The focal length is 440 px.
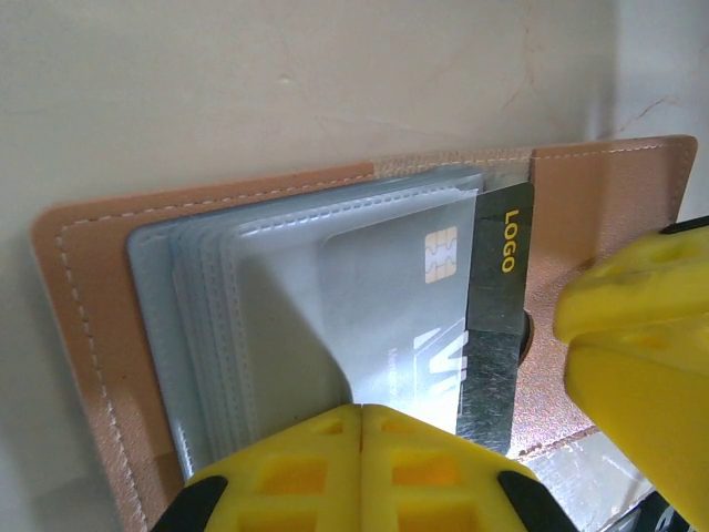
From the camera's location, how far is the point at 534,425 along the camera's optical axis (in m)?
0.143

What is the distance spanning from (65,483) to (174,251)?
0.167 ft

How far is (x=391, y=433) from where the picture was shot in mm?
77

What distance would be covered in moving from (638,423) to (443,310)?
0.042 metres

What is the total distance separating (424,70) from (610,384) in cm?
7.2

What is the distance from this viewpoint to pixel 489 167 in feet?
0.335

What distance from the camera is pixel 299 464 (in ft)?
0.234

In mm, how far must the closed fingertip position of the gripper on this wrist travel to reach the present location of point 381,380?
11

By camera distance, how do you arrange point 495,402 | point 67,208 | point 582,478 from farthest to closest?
point 582,478 > point 495,402 > point 67,208

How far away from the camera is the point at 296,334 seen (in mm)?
79

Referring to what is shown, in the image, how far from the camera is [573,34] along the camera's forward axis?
0.358 ft

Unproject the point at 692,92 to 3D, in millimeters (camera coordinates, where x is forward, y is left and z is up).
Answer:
(147, -115, 59)

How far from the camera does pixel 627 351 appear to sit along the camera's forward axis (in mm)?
79

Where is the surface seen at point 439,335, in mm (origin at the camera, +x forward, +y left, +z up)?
(100, -19, -16)

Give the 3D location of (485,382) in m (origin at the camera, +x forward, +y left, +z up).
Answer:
(0.115, -0.035, -0.031)

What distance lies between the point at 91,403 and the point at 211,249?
34 mm

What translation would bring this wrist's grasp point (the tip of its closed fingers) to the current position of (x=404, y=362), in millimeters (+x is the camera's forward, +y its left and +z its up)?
(3, -9, 13)

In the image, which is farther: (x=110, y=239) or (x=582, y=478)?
(x=582, y=478)

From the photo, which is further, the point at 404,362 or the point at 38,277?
the point at 404,362

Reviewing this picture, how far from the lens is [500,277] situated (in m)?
0.105

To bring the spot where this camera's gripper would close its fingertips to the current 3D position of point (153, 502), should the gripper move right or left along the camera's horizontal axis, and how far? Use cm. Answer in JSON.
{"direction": "left", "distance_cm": 4.0}

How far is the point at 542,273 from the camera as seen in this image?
0.121 metres

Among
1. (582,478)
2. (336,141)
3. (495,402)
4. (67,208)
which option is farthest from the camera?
(582,478)

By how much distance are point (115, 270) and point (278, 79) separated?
0.137 feet

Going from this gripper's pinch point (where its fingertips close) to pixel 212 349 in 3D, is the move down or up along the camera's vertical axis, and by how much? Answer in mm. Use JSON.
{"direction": "up", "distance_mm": 21}

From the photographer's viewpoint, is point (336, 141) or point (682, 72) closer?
point (336, 141)
